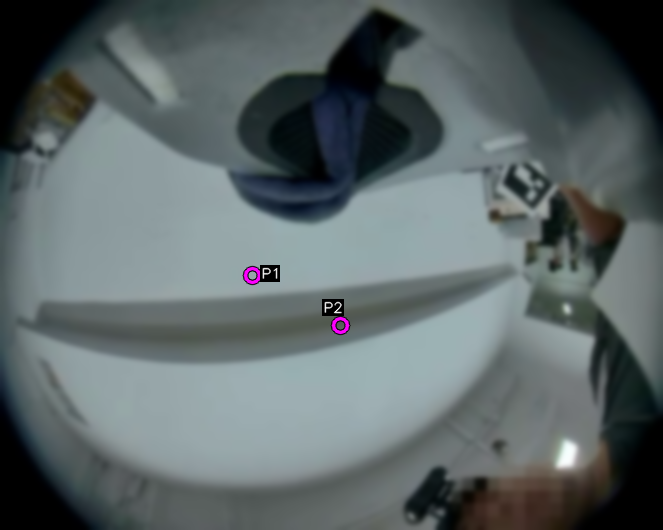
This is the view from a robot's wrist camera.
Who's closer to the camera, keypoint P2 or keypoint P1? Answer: keypoint P1
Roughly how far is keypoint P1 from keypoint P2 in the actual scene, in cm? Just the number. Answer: 38.4
